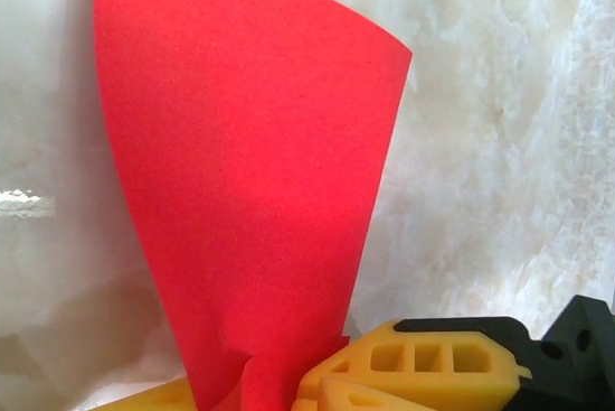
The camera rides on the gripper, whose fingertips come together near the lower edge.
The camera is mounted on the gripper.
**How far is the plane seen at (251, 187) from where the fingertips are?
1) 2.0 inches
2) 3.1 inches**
1)

